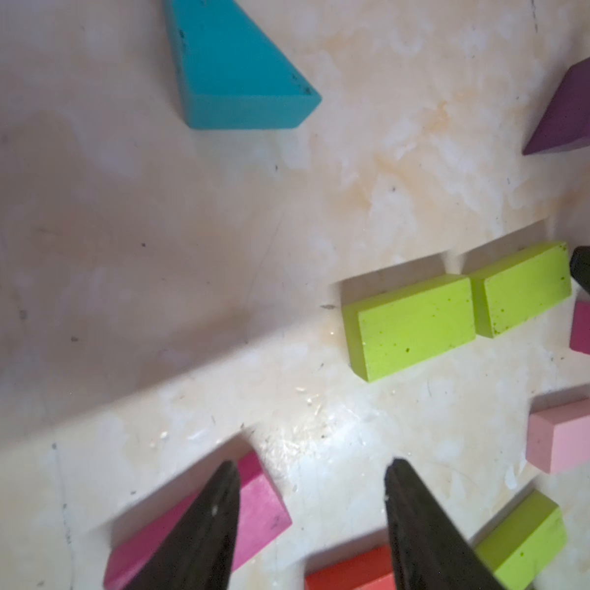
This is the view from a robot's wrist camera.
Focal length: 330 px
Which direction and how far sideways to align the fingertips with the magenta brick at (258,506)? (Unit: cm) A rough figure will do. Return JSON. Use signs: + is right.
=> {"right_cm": -2}
